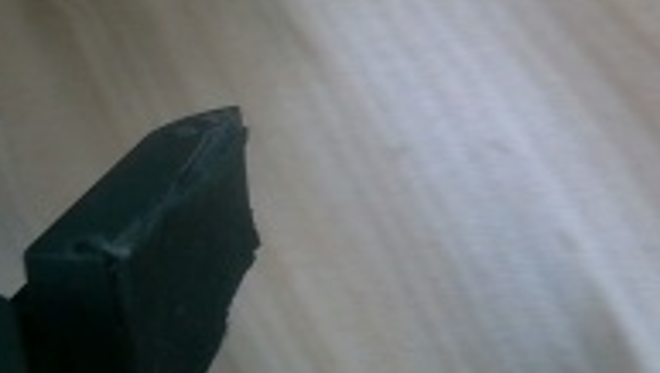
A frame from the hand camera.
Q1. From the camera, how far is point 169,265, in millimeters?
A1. Looks like 77 millimeters.

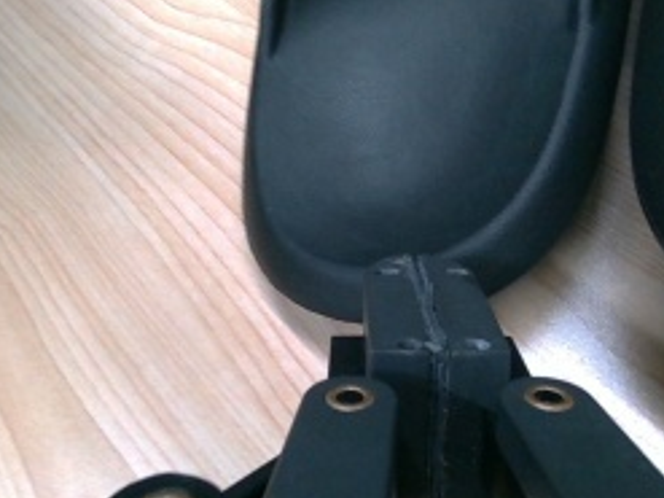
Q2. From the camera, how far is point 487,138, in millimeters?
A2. Looks like 111 millimeters.

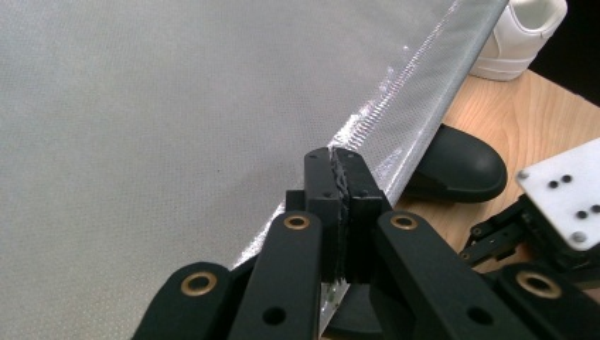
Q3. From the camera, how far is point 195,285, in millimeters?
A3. Looks like 61 millimeters.

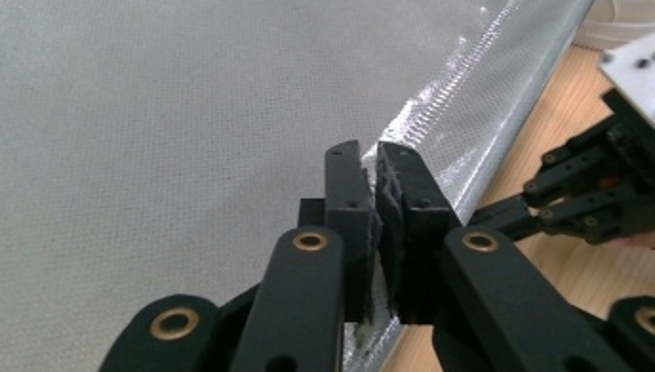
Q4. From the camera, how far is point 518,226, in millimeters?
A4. Looks like 247 millimeters.

